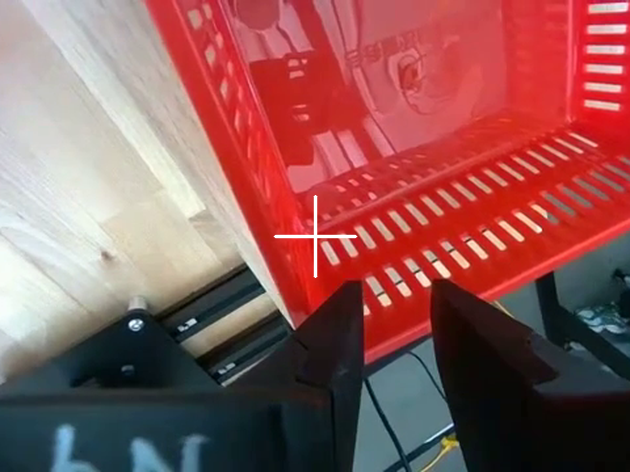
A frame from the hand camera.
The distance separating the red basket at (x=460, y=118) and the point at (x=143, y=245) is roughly 23.1 centimeters.
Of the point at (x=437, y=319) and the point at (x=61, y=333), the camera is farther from the point at (x=61, y=333).
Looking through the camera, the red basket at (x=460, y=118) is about 27.3 centimeters away.
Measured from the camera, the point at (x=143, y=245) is 30.0 centimeters away.
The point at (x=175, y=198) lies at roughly 29.2 centimeters from the camera.
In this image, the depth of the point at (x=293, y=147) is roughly 25.3 centimeters.
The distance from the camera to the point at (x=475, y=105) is 27.1 centimeters.
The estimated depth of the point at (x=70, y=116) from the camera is 25.4 centimeters.
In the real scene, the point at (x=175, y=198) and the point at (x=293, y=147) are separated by 9.4 centimeters, point to point.
